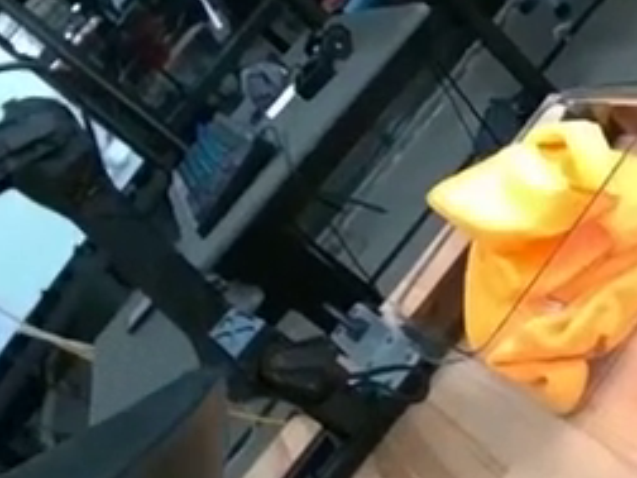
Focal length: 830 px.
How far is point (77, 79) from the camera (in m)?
3.327
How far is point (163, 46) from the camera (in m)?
3.499
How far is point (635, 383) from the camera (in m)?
0.564
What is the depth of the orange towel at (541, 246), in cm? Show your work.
True span ≈ 17.1 cm
Edges: (475, 345), (610, 147)
Span in pixels = √((610 − 475)² + (345 − 147)²) = 240 px
Distance from the camera = focal length × true span ÷ span in pixels = 830 × 17.1 ÷ 240 = 59.1 cm
